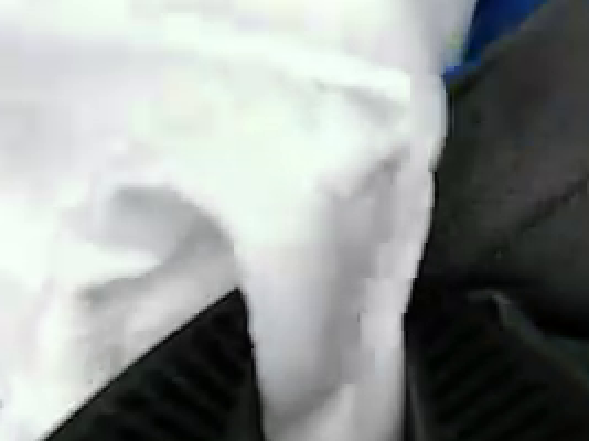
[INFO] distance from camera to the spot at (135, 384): 10.7cm
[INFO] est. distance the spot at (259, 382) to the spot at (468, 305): 2.6cm
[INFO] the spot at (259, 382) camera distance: 11.6cm
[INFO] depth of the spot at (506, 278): 13.9cm
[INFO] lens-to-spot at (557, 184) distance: 13.5cm
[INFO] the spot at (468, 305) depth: 11.9cm
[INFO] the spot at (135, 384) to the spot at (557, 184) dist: 6.3cm
